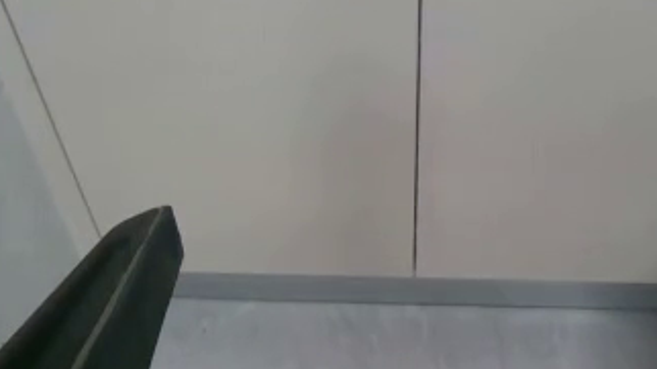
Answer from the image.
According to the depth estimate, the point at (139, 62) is 706 mm from the camera.
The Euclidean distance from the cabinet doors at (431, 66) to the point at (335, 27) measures 101 mm.
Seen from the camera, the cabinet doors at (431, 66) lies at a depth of 668 mm.
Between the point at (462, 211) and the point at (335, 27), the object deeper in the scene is the point at (462, 211).
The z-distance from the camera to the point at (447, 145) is 725 mm.
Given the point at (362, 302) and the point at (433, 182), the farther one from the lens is the point at (362, 302).
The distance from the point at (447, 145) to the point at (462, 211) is 97 mm.
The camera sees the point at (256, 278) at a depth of 963 mm.
